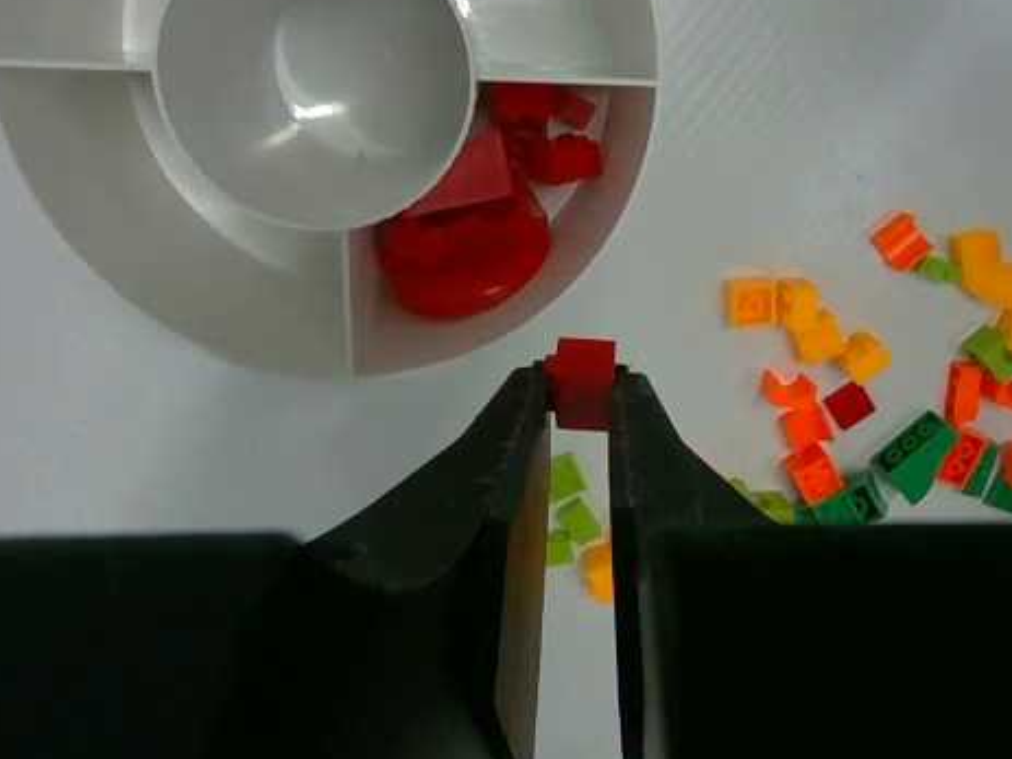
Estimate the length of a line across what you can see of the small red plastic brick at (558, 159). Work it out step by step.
Real span ≈ 2.1 cm
Edges: (527, 165), (600, 153)
Apparent span = sqrt((600 - 527)^2 + (165 - 153)^2) = 74 px
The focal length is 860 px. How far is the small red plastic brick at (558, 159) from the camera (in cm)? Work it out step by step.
Distance from the camera = focal length * real span / apparent span = 860 * 2.1 / 74 = 24.4 cm
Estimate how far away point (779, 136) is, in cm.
30.5
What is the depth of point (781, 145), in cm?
30.6
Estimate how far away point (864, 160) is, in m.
0.312
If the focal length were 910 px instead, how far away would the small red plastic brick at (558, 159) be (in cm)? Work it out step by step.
Distance from the camera = focal length * real span / apparent span = 910 * 2.1 / 74 = 25.8 cm
